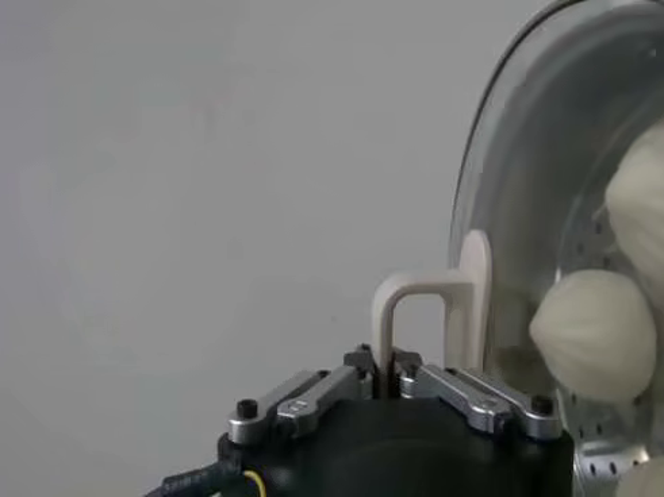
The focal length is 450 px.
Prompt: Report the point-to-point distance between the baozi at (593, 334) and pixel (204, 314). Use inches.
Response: 16.7 in.

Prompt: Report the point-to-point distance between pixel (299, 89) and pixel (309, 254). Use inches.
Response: 7.2 in.

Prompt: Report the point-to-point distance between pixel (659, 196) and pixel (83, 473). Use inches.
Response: 26.7 in.

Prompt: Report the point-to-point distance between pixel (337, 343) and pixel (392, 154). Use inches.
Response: 9.0 in.

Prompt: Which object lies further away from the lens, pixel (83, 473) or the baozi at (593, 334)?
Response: Pixel (83, 473).

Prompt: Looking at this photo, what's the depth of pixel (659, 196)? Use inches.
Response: 7.2 in.

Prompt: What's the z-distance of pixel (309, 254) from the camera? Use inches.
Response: 20.3 in.

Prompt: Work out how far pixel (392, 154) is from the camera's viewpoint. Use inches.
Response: 19.5 in.

